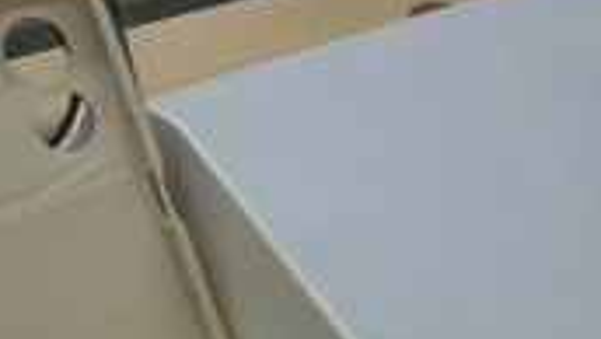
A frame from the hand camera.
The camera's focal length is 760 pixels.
Question: what depth is pixel column 476, row 162 at
In inches, please. A rough figure will do.
Answer: 16

Question: Which is nearer in depth, pixel column 57, row 110 or pixel column 347, row 162?
Answer: pixel column 57, row 110

Question: What's the as-the-crow-flies distance from pixel column 305, row 103 to pixel column 57, row 110 in inches? A rough figure will do.
Answer: 8

Question: What's the camera depth reading for pixel column 368, row 190 in inches? A rough figure will do.
Answer: 14

Question: hey which is further back, pixel column 113, row 29 or pixel column 260, row 78
Answer: pixel column 260, row 78

Question: Is pixel column 305, row 103 nearer than 20 inches to the camera or not?
Answer: Yes.

Question: Find the real distance, not the image one, between pixel column 113, row 29 and pixel column 368, row 190. In inches, please. A rough figure will do.
Answer: 7

